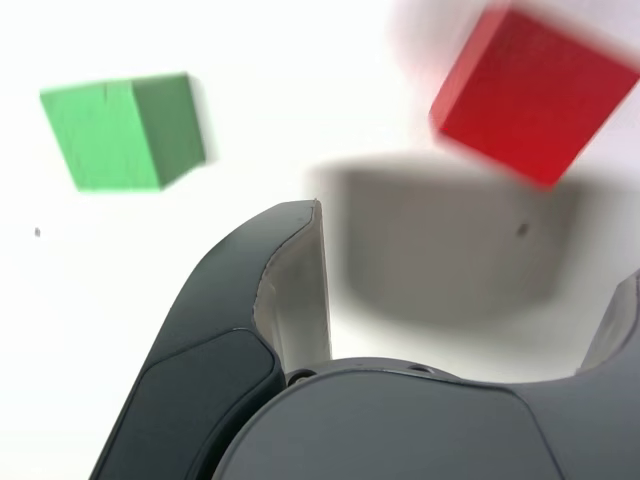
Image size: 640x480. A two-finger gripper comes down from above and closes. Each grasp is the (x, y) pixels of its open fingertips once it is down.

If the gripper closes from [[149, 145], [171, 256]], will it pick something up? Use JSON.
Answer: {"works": false, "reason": "finger_hits_object"}

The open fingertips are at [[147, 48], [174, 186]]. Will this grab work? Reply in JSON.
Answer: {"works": true}

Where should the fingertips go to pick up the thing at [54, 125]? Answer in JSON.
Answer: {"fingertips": [[128, 32], [138, 195]]}

